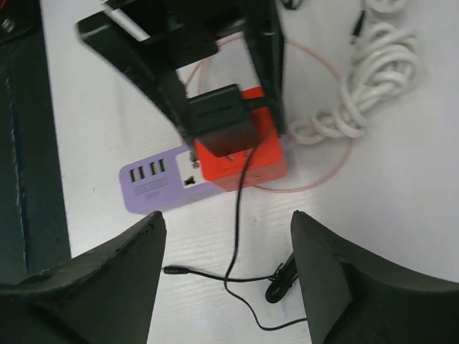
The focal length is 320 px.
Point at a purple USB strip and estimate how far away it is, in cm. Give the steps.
Pixel: (156, 188)
Edges: (159, 154), (177, 206)
Size in the image = sqrt((177 - 159)**2 + (206 - 154)**2) = 55 px
Physical size ~ 5.3 cm
Depth = focal length * physical size / size in the image = 320 * 5.3 / 55 = 30.8 cm
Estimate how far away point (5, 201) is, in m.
0.39
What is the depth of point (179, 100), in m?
0.23
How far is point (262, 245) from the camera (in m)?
0.31
